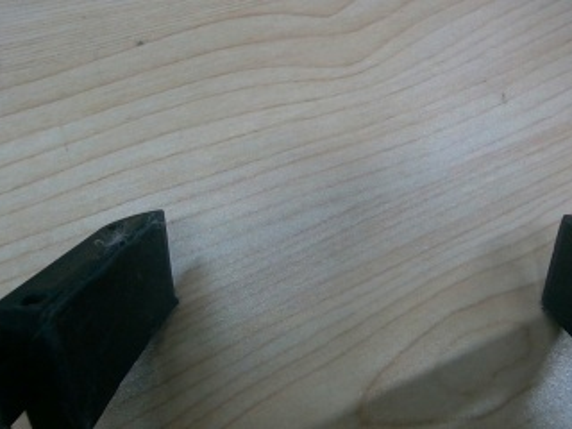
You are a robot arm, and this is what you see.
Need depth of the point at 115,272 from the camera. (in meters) The camera is 0.070 meters from the point at 115,272.
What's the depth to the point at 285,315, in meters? I'd estimate 0.095 meters.
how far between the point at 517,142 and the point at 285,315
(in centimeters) Best guess: 8.5 centimeters.
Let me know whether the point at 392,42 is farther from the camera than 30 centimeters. no
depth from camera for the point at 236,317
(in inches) It's roughly 3.8 inches from the lens.
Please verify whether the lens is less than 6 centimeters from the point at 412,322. no
